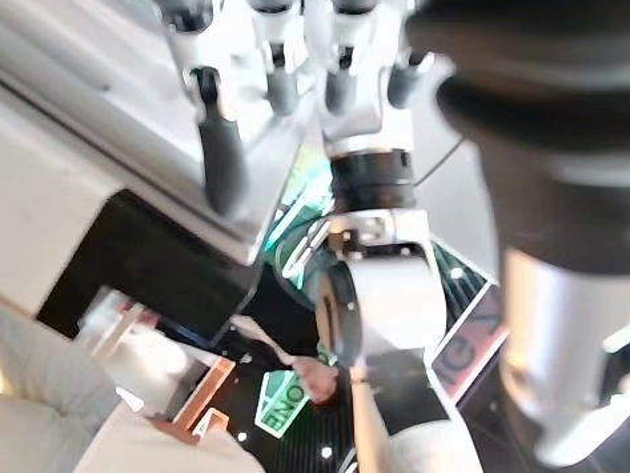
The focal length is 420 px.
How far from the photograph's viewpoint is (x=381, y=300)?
0.281 metres

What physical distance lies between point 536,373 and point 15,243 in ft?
0.441

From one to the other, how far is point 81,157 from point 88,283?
32 mm

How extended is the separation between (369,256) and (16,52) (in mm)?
222

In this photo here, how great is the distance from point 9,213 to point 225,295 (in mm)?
57

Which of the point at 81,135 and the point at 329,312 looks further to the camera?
the point at 329,312

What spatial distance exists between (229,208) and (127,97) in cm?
5.5

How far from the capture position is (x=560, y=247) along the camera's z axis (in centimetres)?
7.1

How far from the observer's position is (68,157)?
104mm

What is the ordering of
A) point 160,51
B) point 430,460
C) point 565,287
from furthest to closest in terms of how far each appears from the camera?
point 430,460
point 160,51
point 565,287

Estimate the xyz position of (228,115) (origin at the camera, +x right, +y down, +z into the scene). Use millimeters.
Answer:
(-24, -33, 114)

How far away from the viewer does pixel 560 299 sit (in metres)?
0.085

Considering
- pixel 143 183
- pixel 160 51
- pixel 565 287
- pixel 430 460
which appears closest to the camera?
pixel 565 287

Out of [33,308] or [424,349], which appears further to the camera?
[424,349]

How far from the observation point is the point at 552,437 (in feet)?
0.389

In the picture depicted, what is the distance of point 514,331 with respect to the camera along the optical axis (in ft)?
0.329

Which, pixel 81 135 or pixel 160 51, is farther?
pixel 160 51

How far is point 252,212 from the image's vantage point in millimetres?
132

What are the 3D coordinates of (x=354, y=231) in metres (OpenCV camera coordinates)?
(0.029, -0.004, 0.299)

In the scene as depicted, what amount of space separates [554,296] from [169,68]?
165 mm

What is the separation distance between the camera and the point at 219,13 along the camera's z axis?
0.098 meters

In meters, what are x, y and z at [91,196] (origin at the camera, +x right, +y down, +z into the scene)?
(-0.055, -0.010, 0.104)

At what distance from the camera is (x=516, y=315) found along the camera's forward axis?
9.7cm
